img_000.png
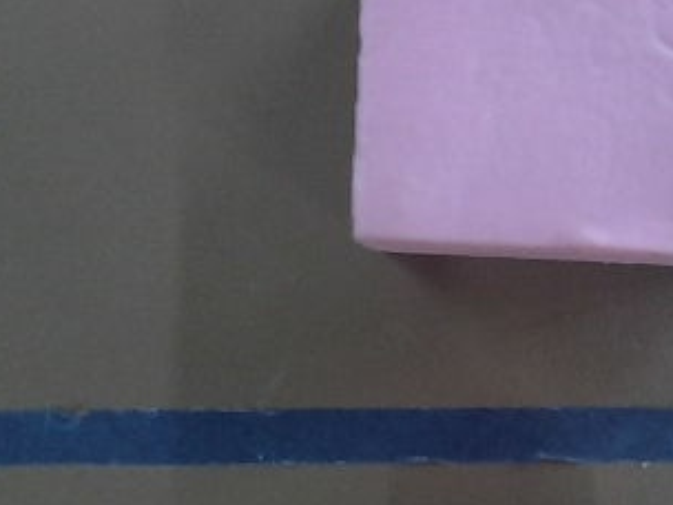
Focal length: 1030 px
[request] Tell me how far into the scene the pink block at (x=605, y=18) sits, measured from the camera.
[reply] It's 12.5 centimeters away.
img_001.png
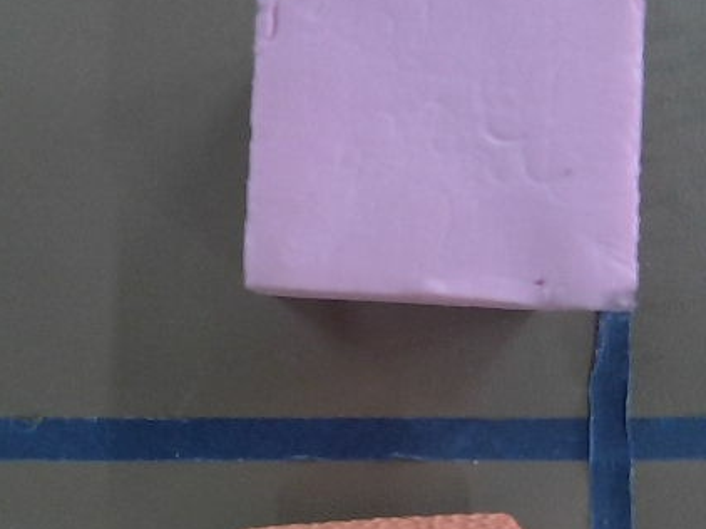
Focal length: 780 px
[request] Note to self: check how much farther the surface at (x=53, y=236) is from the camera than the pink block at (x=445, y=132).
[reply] Just about 5.5 centimeters.
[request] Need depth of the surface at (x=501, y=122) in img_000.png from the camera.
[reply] Close to 12.6 centimeters.
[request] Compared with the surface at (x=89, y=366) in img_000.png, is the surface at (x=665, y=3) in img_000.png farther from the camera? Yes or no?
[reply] No
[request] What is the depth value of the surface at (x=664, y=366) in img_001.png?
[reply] I'd say 18.2 centimeters.
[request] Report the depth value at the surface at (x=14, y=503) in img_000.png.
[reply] Depth: 19.0 centimeters.
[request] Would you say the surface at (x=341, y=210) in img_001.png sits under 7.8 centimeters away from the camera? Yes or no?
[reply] No
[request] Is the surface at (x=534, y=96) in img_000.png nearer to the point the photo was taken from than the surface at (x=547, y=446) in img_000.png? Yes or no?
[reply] Yes
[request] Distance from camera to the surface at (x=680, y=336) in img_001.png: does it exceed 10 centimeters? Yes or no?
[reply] Yes
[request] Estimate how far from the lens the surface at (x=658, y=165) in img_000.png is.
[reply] That's 12.4 centimeters.
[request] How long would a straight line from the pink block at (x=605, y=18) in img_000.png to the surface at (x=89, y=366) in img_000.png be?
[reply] roughly 11.2 centimeters
